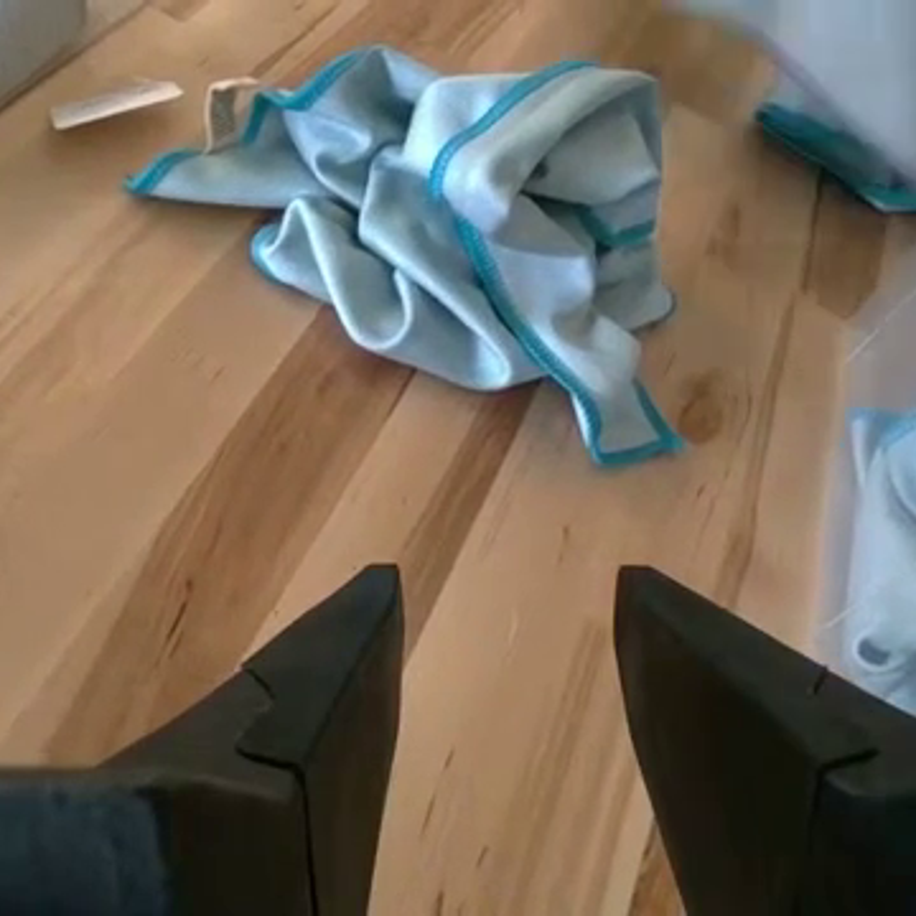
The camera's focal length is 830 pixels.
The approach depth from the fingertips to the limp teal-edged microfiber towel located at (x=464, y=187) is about 20.0 cm.
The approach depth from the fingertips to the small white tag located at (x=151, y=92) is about 26.6 cm.
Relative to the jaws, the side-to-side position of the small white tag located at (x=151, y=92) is 13.0 cm to the left.
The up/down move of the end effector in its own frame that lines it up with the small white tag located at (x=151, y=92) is 8.4 cm up.
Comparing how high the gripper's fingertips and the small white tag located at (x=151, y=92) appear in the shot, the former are lower.
